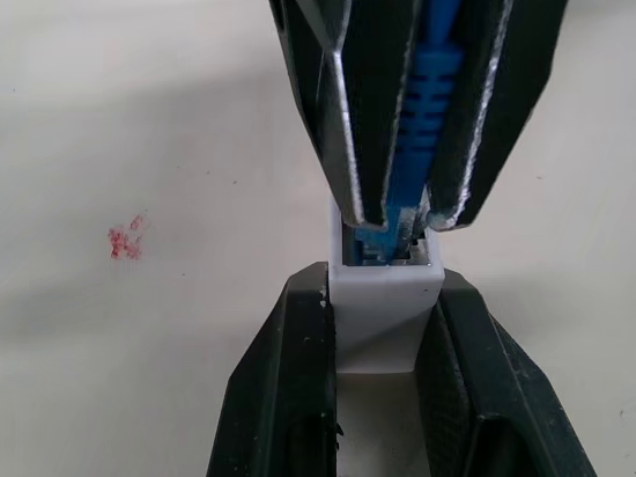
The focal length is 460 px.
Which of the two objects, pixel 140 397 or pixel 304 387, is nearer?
pixel 304 387

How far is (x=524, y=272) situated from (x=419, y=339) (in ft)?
0.127

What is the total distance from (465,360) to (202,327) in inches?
2.43

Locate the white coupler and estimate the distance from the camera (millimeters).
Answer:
[385, 310], 77 millimeters

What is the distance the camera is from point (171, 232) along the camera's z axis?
11.9 centimetres

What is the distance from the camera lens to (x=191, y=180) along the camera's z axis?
12.8 cm

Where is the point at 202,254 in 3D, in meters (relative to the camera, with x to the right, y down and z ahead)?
(-0.029, 0.004, 0.115)

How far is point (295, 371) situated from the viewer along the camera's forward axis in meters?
0.064

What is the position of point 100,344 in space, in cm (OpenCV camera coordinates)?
(-4.9, 2.4, 10.4)

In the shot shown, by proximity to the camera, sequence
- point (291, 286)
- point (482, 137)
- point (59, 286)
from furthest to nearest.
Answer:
1. point (59, 286)
2. point (291, 286)
3. point (482, 137)

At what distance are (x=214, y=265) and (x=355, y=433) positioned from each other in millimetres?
52

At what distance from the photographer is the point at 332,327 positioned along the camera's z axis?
2.84 inches

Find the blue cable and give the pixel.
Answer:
[424,103]

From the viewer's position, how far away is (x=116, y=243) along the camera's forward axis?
11.8 cm

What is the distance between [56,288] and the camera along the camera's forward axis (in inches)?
4.41

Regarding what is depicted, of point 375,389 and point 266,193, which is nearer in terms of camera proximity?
point 375,389

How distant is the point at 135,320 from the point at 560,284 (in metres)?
0.099

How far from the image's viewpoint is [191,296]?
10.9cm

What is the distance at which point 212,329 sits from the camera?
10.4 centimetres
